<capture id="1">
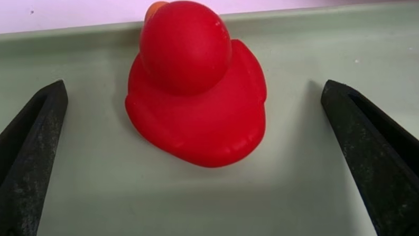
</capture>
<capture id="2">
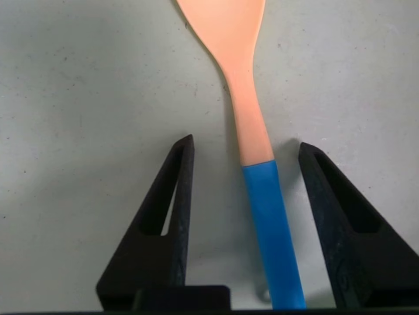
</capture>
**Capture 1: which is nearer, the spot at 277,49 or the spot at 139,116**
the spot at 139,116

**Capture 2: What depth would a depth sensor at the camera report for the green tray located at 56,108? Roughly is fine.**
about 13 centimetres

